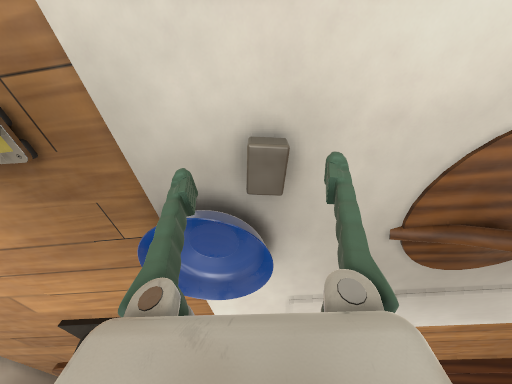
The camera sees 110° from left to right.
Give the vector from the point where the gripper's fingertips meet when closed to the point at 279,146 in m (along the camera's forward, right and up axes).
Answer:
(0.112, 0.036, 0.056)

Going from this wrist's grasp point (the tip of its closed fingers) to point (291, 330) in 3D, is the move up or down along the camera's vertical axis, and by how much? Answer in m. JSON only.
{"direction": "down", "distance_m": 0.054}

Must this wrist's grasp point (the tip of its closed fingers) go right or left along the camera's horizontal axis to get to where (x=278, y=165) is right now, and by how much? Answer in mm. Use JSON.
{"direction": "right", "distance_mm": 36}

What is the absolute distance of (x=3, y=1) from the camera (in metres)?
0.245

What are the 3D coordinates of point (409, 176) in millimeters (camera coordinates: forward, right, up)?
(365, 310, 31)

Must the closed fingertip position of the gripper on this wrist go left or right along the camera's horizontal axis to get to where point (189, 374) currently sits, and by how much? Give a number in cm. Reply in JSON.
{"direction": "left", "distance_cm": 1.8}

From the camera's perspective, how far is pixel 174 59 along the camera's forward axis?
0.262 metres

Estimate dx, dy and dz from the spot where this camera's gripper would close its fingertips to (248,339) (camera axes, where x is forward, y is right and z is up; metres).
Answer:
(-0.128, -0.004, -0.056)

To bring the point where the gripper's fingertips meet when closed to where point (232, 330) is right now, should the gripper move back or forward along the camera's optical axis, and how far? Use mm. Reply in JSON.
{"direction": "back", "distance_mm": 126}

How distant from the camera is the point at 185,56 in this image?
10.22 inches

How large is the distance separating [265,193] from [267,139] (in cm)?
9.7

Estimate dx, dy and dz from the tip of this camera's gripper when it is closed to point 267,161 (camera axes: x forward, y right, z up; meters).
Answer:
(0.125, 0.018, 0.034)

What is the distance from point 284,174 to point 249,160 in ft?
0.217

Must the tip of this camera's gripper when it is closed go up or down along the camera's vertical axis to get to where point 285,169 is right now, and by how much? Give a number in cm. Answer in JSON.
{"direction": "up", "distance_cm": 2.2}

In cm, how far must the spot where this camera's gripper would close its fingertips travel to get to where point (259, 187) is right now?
15.4

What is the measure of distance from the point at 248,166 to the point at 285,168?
0.063m

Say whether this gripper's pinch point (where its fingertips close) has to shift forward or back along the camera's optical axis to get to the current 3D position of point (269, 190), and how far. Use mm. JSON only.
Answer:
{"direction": "forward", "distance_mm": 157}

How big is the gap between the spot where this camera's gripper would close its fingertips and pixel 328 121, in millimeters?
207

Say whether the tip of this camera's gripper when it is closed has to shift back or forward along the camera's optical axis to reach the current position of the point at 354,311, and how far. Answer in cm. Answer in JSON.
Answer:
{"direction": "back", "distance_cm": 12.1}

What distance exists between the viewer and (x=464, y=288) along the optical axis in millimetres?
596
